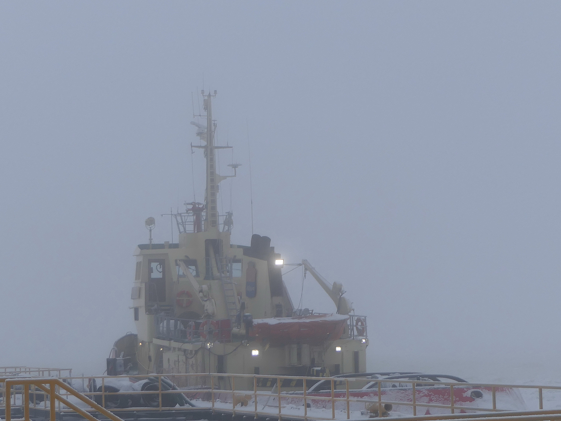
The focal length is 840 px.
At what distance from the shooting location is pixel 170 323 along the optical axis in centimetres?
2897

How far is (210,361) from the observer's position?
25944mm

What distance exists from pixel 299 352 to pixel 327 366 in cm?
106

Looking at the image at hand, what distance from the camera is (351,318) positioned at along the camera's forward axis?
28.3m

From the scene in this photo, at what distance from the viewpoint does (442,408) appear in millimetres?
16988

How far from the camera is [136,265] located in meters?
31.6

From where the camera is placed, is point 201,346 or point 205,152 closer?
point 201,346

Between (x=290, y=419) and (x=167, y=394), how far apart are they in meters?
5.57

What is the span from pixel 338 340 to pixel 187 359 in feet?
16.2

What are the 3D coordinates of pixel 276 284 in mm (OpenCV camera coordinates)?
(-134, 2788, 31553)

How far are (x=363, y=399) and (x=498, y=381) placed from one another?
50594mm

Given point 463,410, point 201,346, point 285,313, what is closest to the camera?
point 463,410

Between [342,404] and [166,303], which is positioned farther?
[166,303]

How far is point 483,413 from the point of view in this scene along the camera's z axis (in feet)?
28.2

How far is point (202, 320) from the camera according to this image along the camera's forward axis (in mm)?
26424

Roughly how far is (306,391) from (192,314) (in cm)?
1092

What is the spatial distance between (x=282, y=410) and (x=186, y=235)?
12.0 meters

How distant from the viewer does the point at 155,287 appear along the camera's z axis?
3064 centimetres

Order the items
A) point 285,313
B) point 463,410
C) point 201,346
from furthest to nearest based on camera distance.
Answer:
point 285,313 → point 201,346 → point 463,410

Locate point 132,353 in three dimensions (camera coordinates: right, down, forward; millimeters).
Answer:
(-5859, 5691, 33199)

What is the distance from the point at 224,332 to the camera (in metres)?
26.1

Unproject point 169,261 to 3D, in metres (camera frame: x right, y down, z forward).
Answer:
(-4.02, 1.88, 30.52)

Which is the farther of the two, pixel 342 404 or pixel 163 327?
pixel 163 327
